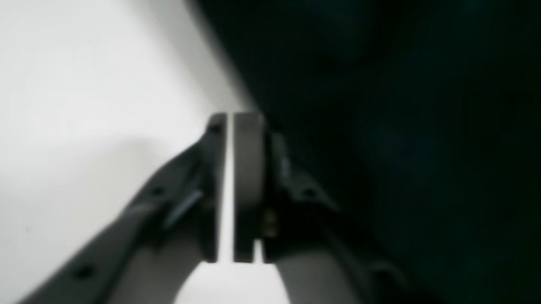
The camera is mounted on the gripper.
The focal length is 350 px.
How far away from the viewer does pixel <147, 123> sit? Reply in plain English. Somewhere near 169 mm.
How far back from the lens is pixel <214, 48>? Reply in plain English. About 156 mm.
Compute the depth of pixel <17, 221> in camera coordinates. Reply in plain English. Maybe 191 mm.
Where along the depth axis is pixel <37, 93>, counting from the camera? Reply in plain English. Somewhere near 175 mm.
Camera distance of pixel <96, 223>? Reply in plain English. Estimated at 182 mm.
